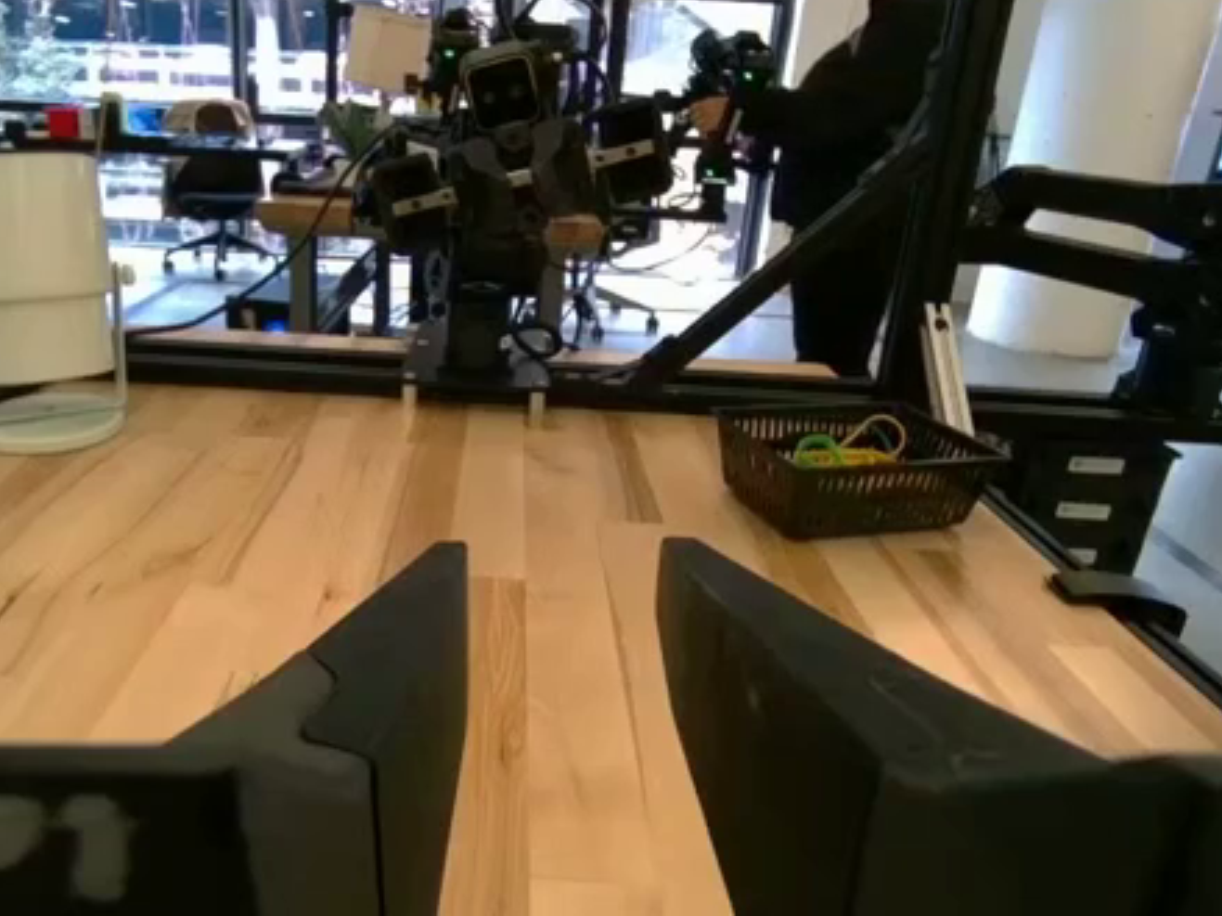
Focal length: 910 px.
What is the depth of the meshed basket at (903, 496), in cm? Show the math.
Physical span ≈ 17.7 cm
Edges: (723, 475), (1007, 464)
Span in the image = sqrt((1007 - 723)^2 + (475 - 464)^2) = 284 px
Distance = focal length * physical span / span in the image = 910 * 17.7 / 284 = 56.7 cm
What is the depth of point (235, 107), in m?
3.98
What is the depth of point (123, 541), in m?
0.51
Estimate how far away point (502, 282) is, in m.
0.74
